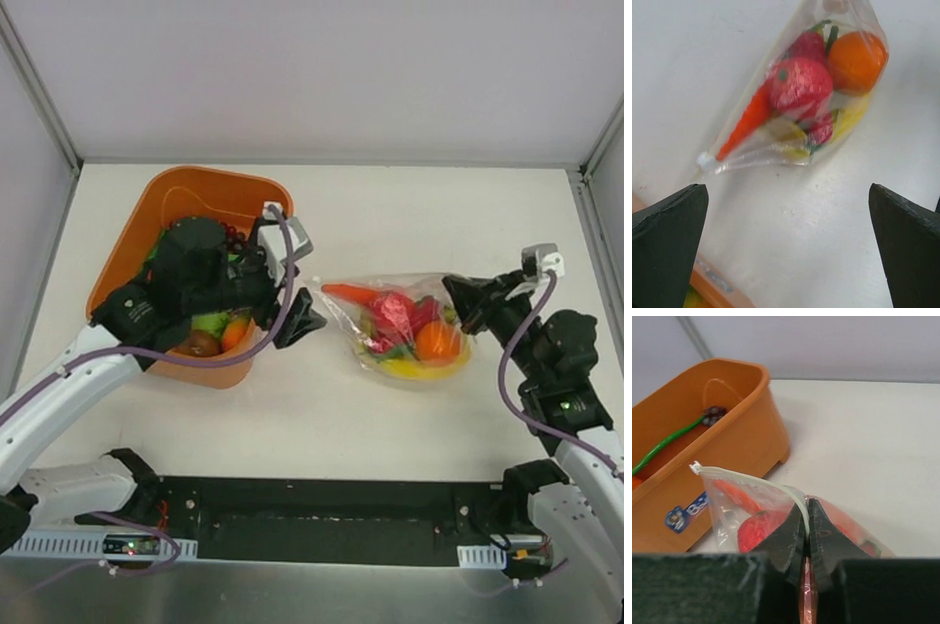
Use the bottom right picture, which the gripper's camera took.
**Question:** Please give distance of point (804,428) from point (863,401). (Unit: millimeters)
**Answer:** 142

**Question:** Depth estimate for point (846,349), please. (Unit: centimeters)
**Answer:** 62.7

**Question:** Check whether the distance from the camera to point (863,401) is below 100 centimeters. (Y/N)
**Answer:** Y

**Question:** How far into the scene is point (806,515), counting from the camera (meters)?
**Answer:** 0.117

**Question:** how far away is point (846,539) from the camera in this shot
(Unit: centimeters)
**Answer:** 9.0

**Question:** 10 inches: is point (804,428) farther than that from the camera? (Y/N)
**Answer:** Y

